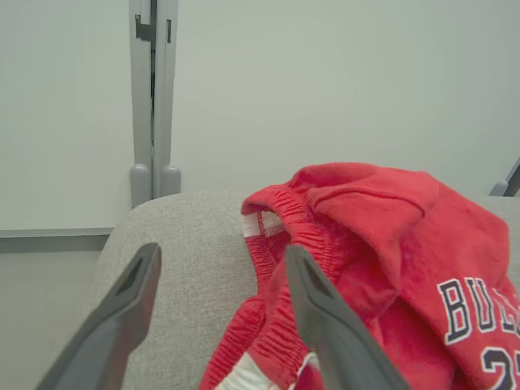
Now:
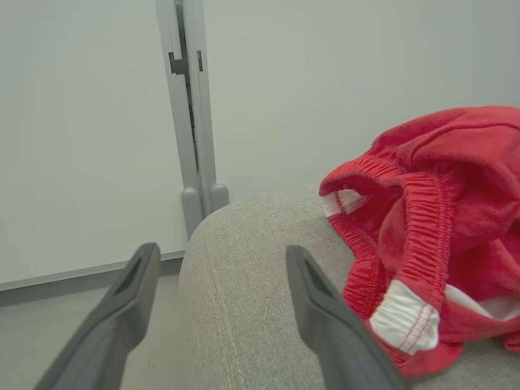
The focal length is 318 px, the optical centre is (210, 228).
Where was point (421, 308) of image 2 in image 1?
[266, 388]
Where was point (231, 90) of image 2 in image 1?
[198, 69]
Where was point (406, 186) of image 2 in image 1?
[295, 243]
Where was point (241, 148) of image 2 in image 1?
[200, 133]
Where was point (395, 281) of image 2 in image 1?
[245, 354]
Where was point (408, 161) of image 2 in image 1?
[313, 210]
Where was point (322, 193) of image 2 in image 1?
[244, 212]
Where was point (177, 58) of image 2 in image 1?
[144, 23]
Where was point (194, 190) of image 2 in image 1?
[145, 168]
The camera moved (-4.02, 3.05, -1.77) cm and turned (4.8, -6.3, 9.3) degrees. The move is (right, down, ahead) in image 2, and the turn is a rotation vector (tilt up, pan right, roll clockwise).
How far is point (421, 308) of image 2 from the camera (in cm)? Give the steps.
Match in image 1: (266, 388)
Lens distortion: small
Without the rotation = (266, 388) rotated by (-4.8, 6.3, -9.3) degrees = (336, 413)
Parallax in y = 413 − 308 = 105 px
Pixels from centre = 413 − 228 = 185 px
Depth = (focal length × move down − pixels from centre × move ahead) ÷ parallax = (318 × 3.05 − 185 × (-1.77)) ÷ 105 = (969.9 − (-327.45)) ÷ 105 = 1297.35 ÷ 105 = 12.4 cm
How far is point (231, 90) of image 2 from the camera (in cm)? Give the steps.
Match in image 1: (198, 69)
Lens distortion: small
Without the rotation = (198, 69) rotated by (-4.8, 6.3, -9.3) degrees = (210, 102)
Parallax in x = 210 − 231 = -21 px
Pixels from centre = 210 − 210 = 0 px
Depth = (focal length × move right − pixels from centre × move ahead) ÷ parallax = (318 × (-4.02) − 0 × (-1.77)) ÷ (-21) = (-1278.36 − 0) ÷ (-21) = -1278.36 ÷ (-21) = 60.9 cm
